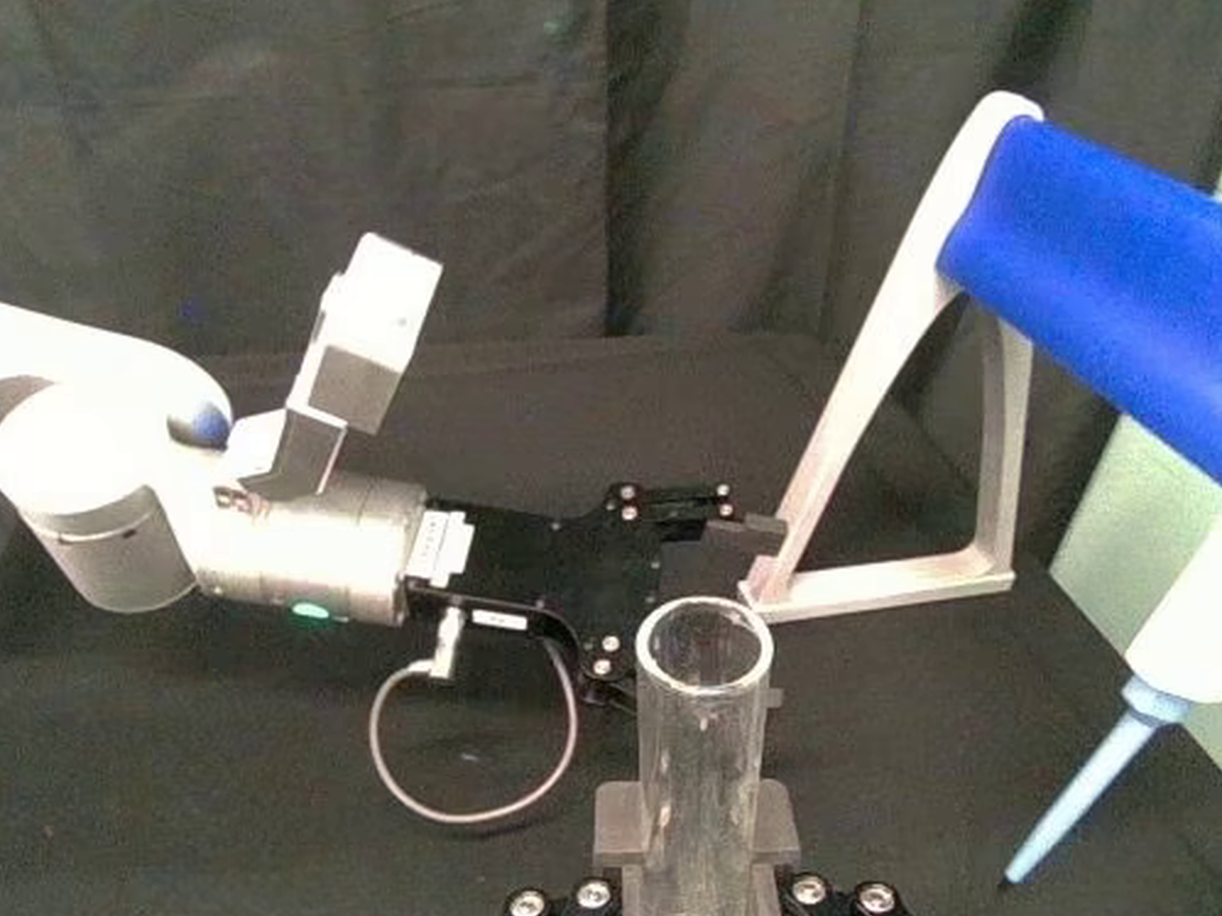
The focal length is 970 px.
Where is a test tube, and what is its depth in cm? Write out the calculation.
Pixel: (706, 650)
Opposite edges: (645, 803), (755, 803)
Size in the image = 755 - 645 = 110 px
Real size ≈ 1.6 cm
Distance = focal length × real size / size in the image = 970 × 1.6 / 110 = 14.1 cm
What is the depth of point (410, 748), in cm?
44.7
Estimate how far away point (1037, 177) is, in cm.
37.8
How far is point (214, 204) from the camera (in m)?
0.71
